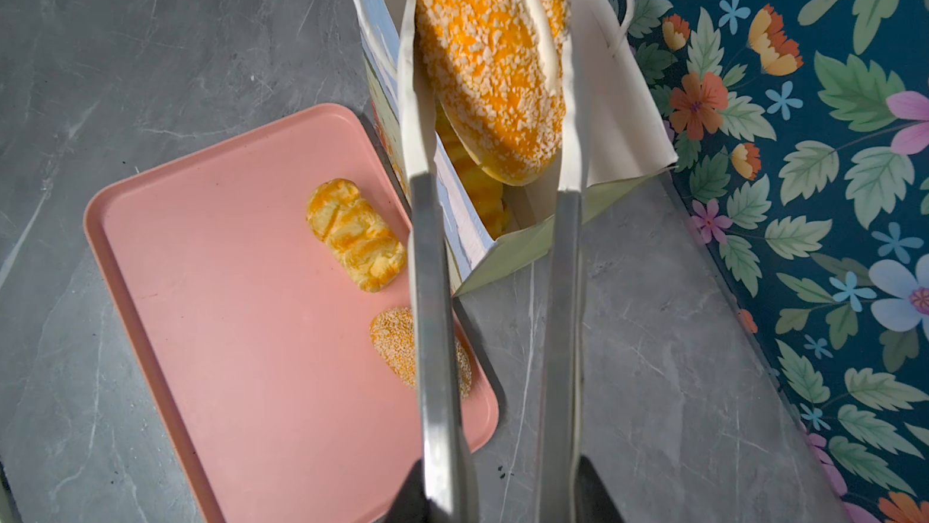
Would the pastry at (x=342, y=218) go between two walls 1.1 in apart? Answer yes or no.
No.
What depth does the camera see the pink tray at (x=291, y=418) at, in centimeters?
About 38.4 cm.
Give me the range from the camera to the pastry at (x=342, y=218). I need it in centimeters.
About 38.6 cm.
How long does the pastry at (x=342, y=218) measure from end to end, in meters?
About 0.110 m.
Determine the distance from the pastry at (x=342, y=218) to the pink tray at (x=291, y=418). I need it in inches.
About 7.4 in.
